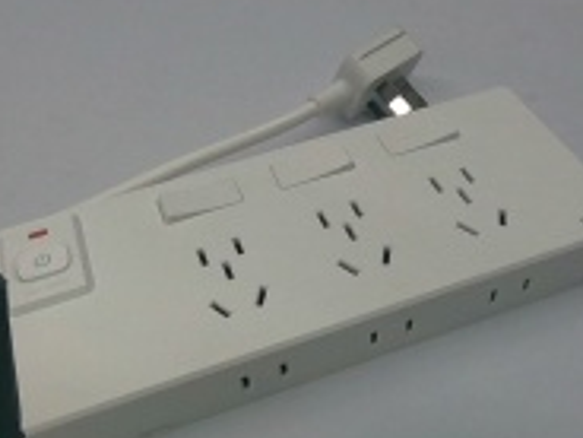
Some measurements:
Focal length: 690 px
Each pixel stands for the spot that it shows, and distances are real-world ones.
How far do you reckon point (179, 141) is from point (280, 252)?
approx. 11 cm
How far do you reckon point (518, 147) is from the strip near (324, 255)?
approx. 9 cm
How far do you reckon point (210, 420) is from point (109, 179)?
approx. 13 cm
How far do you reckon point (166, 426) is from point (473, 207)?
approx. 13 cm
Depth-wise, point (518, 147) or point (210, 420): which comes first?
point (210, 420)
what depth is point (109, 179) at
approx. 30 cm
